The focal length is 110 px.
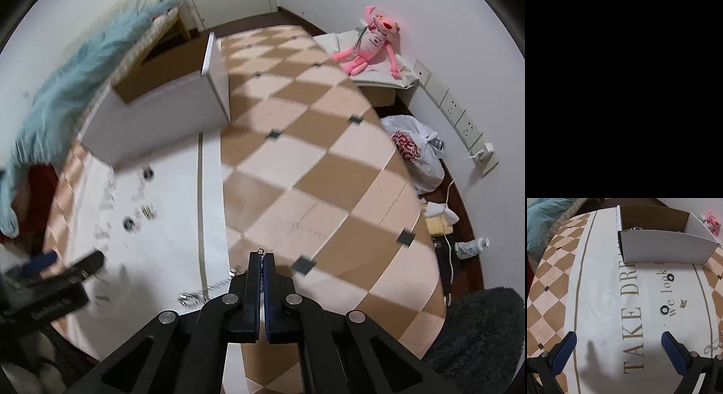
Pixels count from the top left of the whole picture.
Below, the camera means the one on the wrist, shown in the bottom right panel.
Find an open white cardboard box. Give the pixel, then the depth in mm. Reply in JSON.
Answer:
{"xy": [667, 249], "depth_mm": 147}

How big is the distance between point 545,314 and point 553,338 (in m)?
0.051

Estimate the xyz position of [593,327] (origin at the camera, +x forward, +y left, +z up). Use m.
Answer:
(0.143, 0.045, -0.045)

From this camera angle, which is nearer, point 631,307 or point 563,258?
point 631,307

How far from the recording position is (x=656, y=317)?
0.471 ft

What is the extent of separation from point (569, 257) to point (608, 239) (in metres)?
0.098

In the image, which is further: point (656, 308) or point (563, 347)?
point (656, 308)

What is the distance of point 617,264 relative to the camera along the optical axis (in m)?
0.183

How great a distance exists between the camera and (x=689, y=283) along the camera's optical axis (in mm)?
161

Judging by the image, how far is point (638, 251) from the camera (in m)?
0.155

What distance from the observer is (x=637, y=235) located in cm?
12.3

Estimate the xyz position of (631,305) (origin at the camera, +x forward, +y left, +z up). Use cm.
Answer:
(15.2, -1.0, -1.4)

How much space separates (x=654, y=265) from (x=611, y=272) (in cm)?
7.7

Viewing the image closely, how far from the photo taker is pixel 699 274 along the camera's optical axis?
168 mm

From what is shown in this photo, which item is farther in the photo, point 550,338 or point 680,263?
point 680,263

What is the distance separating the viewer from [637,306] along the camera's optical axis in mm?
151

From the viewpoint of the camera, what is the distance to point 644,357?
0.123 metres

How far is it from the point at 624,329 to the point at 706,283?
0.180 m
